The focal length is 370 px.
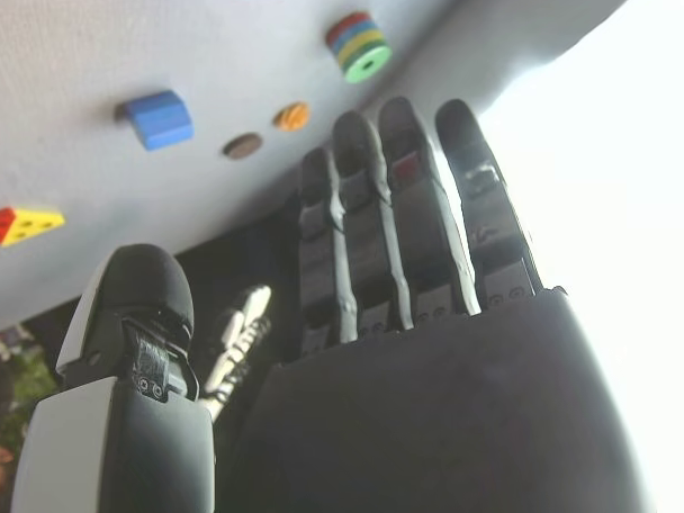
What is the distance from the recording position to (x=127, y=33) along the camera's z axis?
211 millimetres

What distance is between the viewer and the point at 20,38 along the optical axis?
0.183 m

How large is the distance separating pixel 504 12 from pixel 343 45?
0.131 meters

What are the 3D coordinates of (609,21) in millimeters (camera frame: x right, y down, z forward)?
(193, -170, 260)

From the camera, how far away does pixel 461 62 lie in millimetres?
336

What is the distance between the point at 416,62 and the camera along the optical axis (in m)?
0.374

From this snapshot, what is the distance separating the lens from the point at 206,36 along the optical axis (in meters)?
0.243

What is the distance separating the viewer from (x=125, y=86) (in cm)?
24.9

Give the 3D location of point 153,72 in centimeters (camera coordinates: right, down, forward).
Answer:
(-12.1, -11.8, 25.0)

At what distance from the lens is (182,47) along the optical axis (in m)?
0.241

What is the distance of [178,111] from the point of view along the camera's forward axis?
0.274 meters

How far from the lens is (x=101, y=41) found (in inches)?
8.19

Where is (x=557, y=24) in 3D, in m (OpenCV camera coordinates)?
(0.162, -0.175, 0.275)
